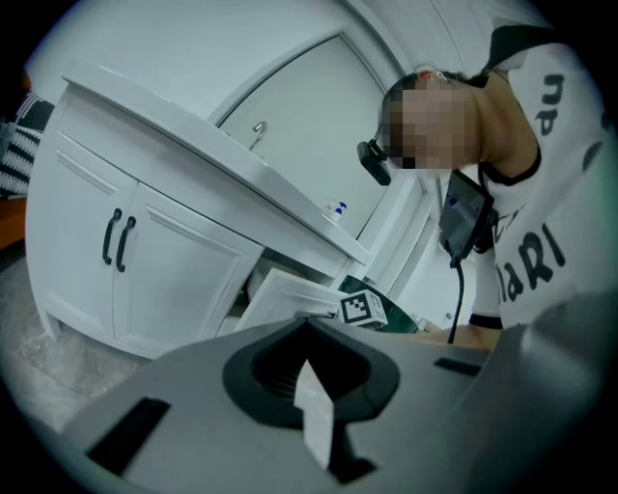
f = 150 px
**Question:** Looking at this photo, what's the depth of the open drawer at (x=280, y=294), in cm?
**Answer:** 30.7 centimeters from the camera.

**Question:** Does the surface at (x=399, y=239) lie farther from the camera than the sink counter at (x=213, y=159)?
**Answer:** Yes.

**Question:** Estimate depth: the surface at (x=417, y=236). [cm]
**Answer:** I'd say 200.2 centimeters.

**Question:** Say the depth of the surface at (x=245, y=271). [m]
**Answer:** The surface at (x=245, y=271) sits about 0.332 meters away.

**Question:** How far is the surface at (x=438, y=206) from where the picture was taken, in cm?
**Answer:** It's about 219.6 centimeters away.

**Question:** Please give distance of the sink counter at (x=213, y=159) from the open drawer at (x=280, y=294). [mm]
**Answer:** That's roughly 287 millimeters.

